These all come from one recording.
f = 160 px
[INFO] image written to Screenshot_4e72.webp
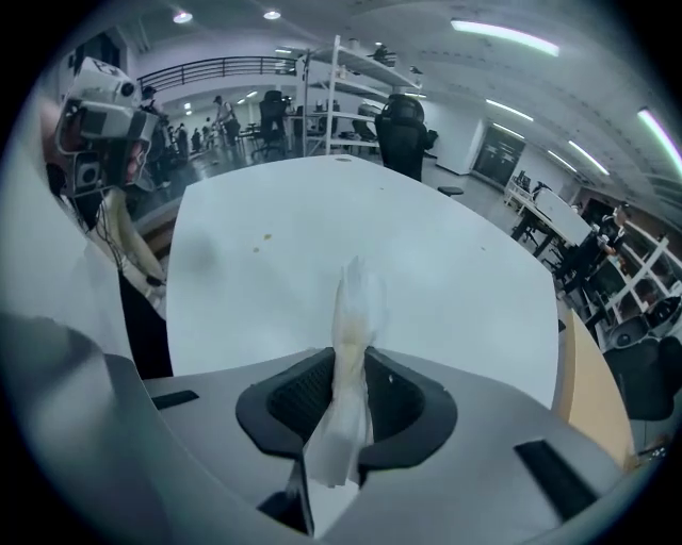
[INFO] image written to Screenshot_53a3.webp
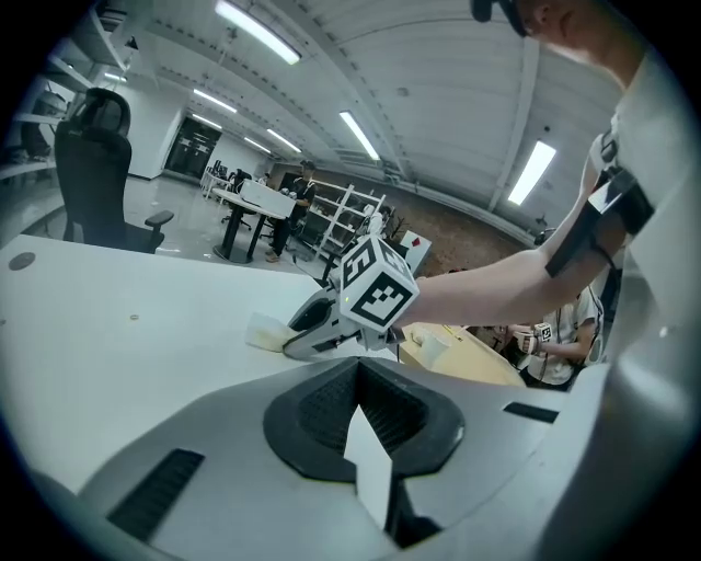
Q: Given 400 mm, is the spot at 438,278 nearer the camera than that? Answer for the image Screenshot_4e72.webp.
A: yes
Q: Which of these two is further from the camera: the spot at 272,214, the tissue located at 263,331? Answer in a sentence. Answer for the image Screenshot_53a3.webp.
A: The spot at 272,214, it's more distant.
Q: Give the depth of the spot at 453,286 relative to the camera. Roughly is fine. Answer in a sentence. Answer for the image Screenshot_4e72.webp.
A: It's 176 mm away.
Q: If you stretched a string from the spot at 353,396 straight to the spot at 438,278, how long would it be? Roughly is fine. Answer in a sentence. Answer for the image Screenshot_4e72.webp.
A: They're about 159 mm apart.
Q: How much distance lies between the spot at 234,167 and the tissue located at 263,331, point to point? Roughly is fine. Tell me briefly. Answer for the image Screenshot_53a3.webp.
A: Best guess: 6744 mm.
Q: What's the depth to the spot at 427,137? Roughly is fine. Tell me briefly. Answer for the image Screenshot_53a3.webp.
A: Approximately 2006 mm.
